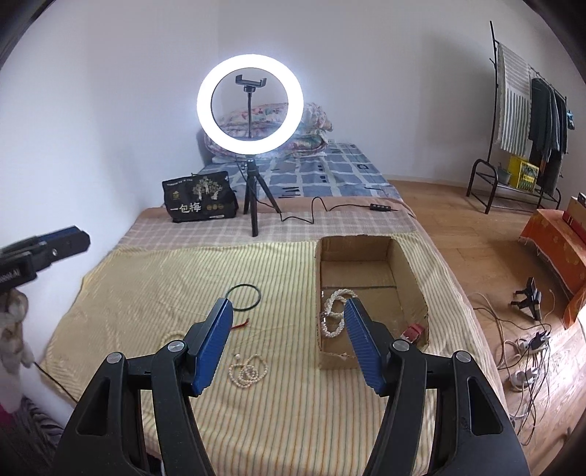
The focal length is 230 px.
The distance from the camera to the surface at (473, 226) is 1133 mm.
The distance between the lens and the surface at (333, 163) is 1136 mm.
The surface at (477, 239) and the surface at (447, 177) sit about 908 mm from each other.
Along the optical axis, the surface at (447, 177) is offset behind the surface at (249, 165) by 1080 mm.
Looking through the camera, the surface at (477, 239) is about 1022 mm away.
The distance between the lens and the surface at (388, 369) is 64 mm.
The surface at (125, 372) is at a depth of 54 mm.
